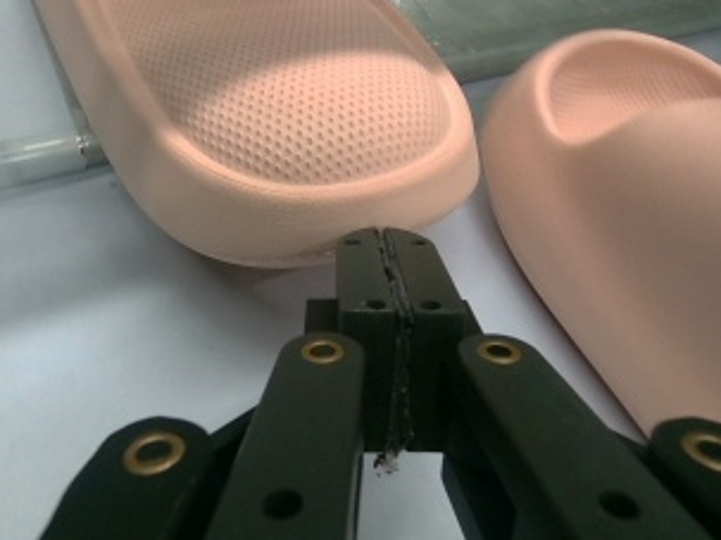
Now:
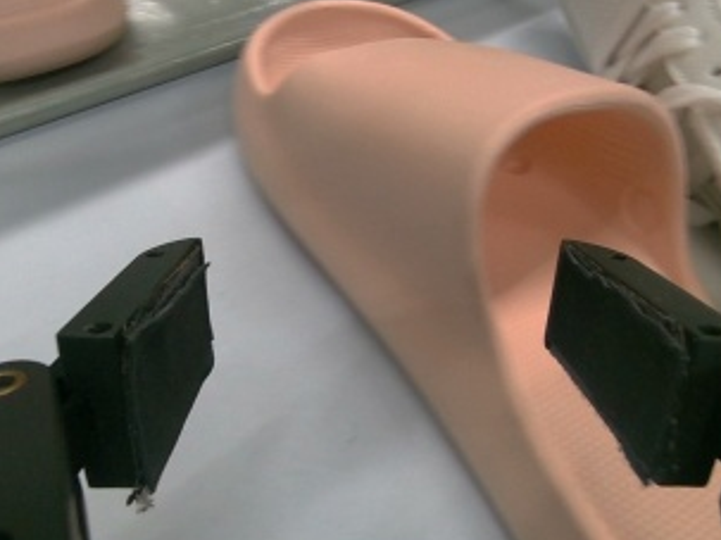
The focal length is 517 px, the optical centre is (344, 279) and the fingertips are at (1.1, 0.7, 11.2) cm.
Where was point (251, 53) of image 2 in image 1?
[535, 92]
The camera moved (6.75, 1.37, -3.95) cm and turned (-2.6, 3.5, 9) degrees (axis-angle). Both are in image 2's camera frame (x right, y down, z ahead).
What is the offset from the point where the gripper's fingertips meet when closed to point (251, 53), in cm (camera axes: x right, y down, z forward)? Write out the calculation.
Same point in image 1: (535, 92)
Lens distortion: small
Without the rotation = (535, 92) rotated by (2.6, -3.5, -9) degrees = (470, 44)
Shift in x = 470 − 251 = 219 px
Pixels from centre = 470 − 344 = 126 px
Depth = (focal length × move right − pixels from centre × move ahead) ÷ shift = (517 × 6.75 − 126 × (-3.95)) ÷ 219 = (3489.75 − (-497.7)) ÷ 219 = 3987.45 ÷ 219 = 18.2 cm
Right of the camera = (x − centre x) × depth ÷ focal length = (251 − 344) × 18.2 ÷ 517 = -3.3 cm
Down from the camera = (y − centre y) × depth ÷ focal length = (53 − 279) × 18.2 ÷ 517 = -8.0 cm
Offset = (right, down, depth) − fingertips = (-3.3, -8.0, 18.2) − (1.1, 0.7, 11.2) = (-4.4, -8.7, 7.0) cm
Is that point where the fingertips would close? no
